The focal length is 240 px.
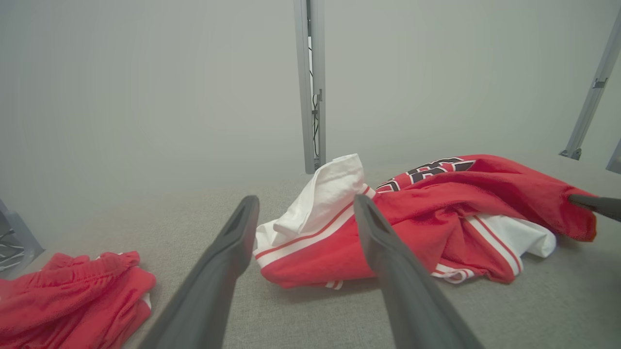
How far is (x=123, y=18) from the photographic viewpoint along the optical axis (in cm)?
52.4

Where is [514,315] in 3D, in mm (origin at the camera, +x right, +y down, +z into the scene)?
(179, 115, 200)

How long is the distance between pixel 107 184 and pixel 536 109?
4.597 feet

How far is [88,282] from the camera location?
179mm

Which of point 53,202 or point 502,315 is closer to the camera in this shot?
point 502,315

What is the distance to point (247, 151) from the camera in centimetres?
70.8

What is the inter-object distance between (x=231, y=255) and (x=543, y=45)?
41.92 inches

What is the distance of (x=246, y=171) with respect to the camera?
73.3 centimetres

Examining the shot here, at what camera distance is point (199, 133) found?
26.11 inches

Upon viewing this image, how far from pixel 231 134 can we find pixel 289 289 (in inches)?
21.87

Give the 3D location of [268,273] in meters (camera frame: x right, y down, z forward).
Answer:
(-0.036, 0.075, 0.199)

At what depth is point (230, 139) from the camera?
2.249ft

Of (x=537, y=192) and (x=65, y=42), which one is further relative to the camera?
(x=65, y=42)

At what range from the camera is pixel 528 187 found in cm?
24.8

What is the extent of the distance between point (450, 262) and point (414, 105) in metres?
0.622

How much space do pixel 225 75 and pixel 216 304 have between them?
66.9 centimetres

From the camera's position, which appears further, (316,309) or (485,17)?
(485,17)

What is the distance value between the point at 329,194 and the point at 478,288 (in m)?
0.170

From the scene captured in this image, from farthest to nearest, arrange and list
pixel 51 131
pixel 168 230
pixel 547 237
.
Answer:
pixel 51 131 → pixel 168 230 → pixel 547 237

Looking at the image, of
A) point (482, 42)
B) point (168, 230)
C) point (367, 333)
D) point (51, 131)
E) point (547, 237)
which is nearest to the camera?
point (367, 333)

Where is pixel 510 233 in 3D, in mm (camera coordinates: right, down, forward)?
(207, 51, 240)

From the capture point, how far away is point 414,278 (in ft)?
0.214

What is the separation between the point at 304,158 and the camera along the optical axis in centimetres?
74.8
